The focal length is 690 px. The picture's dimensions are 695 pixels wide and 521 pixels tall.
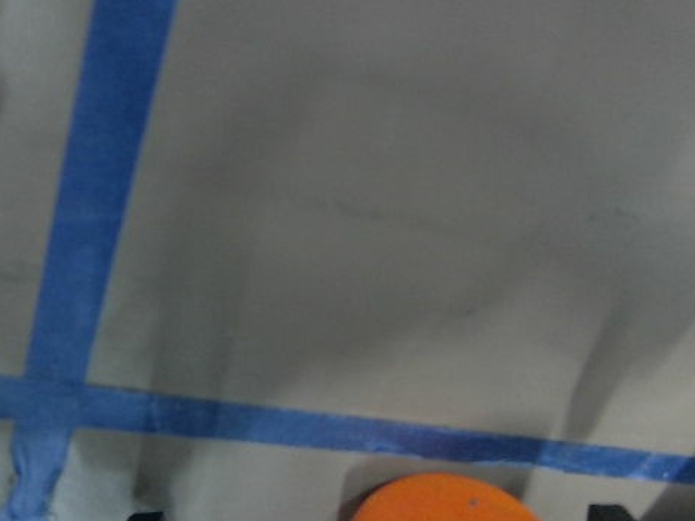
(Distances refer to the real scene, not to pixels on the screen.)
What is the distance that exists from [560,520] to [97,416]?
0.124 metres

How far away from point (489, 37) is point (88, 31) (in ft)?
0.191

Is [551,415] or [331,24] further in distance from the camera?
[551,415]

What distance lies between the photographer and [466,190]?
12.0 centimetres

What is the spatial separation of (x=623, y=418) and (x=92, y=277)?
0.413ft

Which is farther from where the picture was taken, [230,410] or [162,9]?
[230,410]

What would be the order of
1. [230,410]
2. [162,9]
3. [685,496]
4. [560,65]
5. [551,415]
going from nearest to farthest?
[162,9] → [560,65] → [230,410] → [551,415] → [685,496]

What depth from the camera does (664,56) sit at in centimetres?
11.6

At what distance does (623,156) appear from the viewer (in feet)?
0.410

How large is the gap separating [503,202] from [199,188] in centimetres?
5.3

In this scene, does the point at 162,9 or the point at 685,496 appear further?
the point at 685,496

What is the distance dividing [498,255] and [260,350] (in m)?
0.048

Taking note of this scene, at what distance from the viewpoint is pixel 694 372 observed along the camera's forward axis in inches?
6.44

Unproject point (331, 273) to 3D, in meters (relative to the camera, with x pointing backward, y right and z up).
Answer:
(-0.121, -0.003, -0.002)

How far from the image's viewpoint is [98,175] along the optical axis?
0.329ft

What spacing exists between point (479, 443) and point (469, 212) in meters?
0.062

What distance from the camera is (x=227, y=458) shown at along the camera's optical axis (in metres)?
0.139

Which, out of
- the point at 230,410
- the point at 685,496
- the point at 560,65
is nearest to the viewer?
the point at 560,65

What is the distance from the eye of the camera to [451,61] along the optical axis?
0.349 feet

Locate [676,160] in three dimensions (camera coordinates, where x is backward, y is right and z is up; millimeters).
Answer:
(-129, 60, 18)

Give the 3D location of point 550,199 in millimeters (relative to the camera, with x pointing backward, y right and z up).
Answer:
(-126, 36, 11)

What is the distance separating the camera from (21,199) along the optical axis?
99mm

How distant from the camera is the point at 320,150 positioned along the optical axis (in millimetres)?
108
